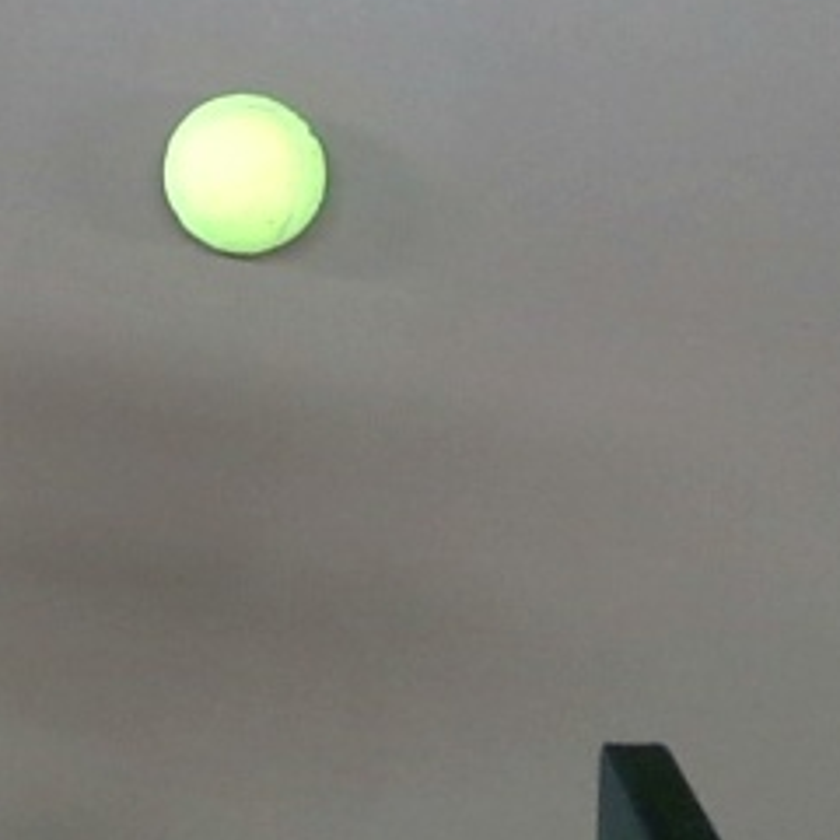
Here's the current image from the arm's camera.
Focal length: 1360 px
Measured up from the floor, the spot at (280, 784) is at 0.0 centimetres.
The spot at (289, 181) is 3.6 centimetres above the floor.
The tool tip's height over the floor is 43.4 centimetres.
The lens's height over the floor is 58.8 centimetres.
